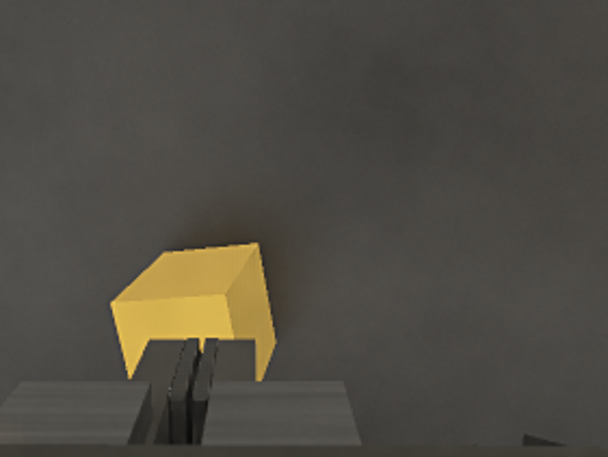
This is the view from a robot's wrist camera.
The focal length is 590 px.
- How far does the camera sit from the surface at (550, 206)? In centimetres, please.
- 19.5 cm or so.
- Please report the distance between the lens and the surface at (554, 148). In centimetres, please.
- About 19.0 cm from the camera.
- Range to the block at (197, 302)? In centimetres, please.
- Around 17.2 cm.
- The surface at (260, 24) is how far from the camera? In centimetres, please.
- 19.0 cm from the camera.
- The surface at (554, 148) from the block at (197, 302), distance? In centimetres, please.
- 11.9 cm
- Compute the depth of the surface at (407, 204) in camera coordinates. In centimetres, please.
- I'd say 20.1 cm.
